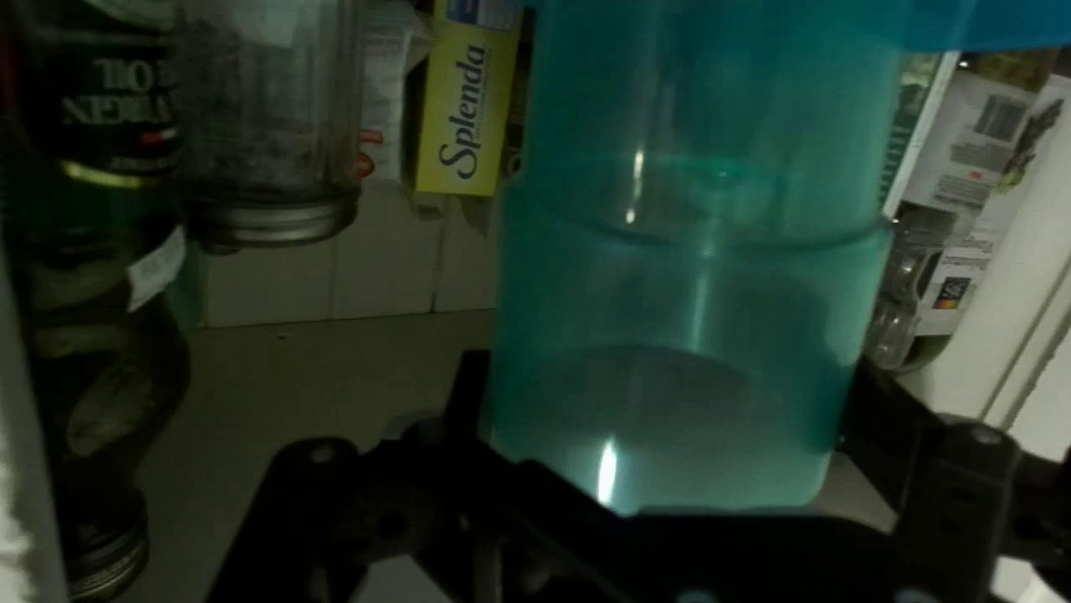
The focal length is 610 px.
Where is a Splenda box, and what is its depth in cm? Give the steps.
Location: (467, 100)
Endpoints: (424, 92), (510, 103)
Apparent span = sqrt((510 - 424)^2 + (103 - 92)^2) = 87 px
Physical span ≈ 4.8 cm
Distance = focal length * physical span / apparent span = 610 * 4.8 / 87 = 33.7 cm
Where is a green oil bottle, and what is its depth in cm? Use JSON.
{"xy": [93, 250], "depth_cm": 13.3}
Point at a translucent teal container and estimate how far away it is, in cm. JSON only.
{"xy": [686, 293], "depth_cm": 12.5}
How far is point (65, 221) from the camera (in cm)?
12.6
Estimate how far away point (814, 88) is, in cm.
12.0
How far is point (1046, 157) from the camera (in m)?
0.319
